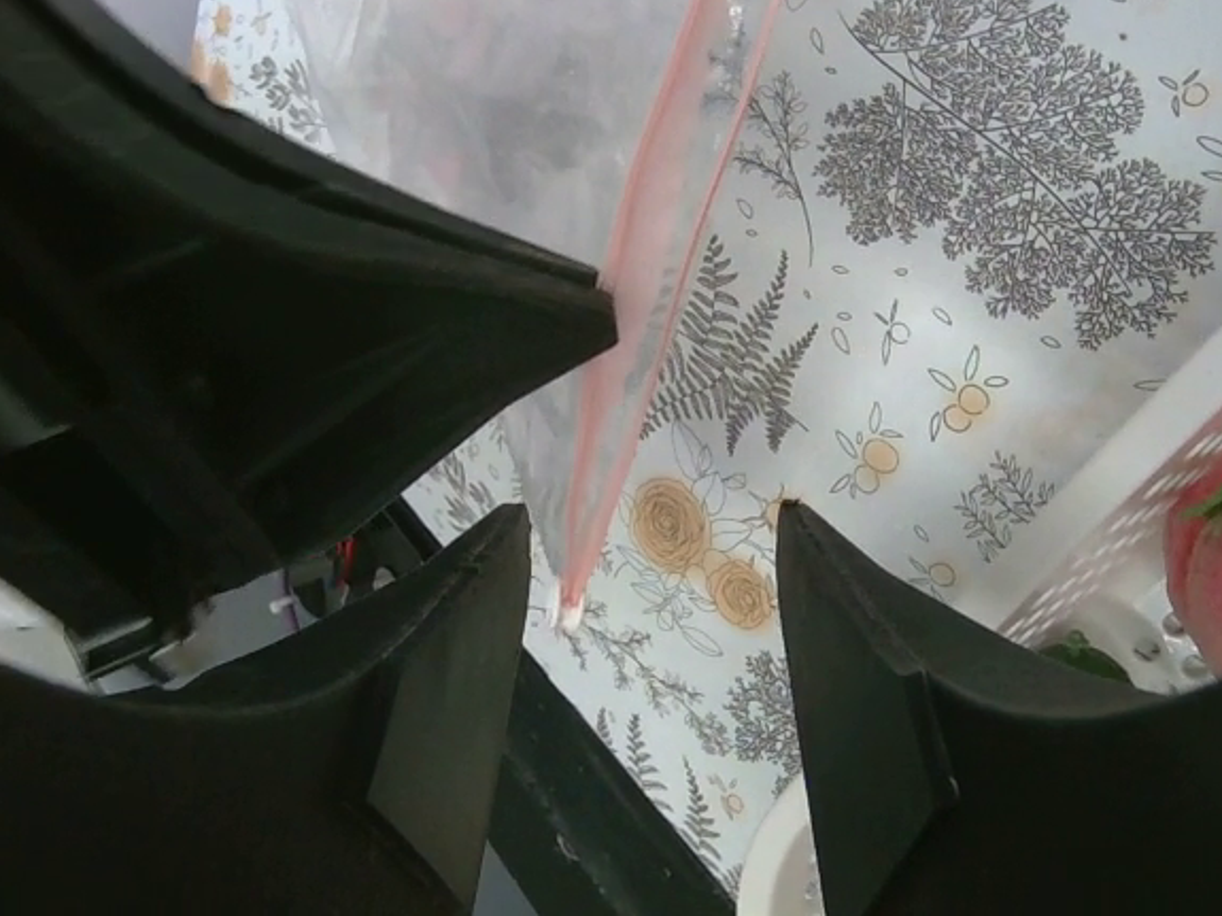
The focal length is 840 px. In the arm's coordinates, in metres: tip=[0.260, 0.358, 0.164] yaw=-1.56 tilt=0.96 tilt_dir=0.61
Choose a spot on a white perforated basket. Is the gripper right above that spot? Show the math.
White perforated basket: pixel (1091, 521)
Where the gripper would land: (950, 429)
Error right in the image ≈ 0.059 m
Error up in the image ≈ -0.003 m
Image right, in the arm's axes = (cos(yaw), sin(yaw)) = (cos(-1.56), sin(-1.56)) = (0.011, -1.000)
Image up, in the arm's axes = (-sin(yaw), cos(yaw)) = (1.000, 0.011)
Move = error right × image right + error up × image up = 0.059 × (0.011, -1.000) + (-0.003) × (1.000, 0.011) = (-0.002, -0.059) m
New position = tip + move = (0.260, 0.358) + (-0.002, -0.059) = (0.258, 0.299) m
Distance to move = √((-0.002)² + (-0.059)²) = 0.059 m
Lined up (within 0.02 m)? 0.059 ≥ 0.02, so no
